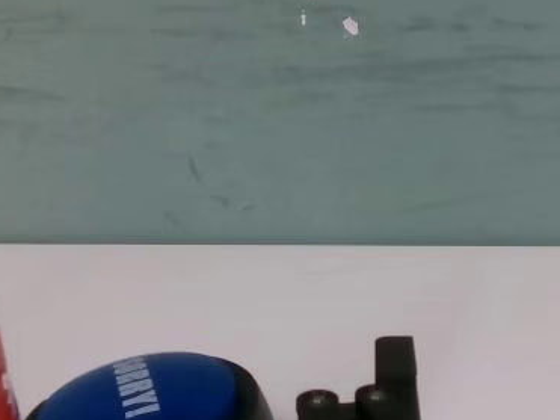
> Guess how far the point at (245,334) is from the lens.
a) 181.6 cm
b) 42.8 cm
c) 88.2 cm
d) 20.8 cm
b
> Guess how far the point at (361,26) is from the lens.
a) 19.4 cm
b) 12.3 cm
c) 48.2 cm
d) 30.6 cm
c
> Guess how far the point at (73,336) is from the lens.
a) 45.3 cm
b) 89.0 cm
a
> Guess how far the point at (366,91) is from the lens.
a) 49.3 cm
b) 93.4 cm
a
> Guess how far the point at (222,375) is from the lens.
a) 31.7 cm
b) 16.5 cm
a
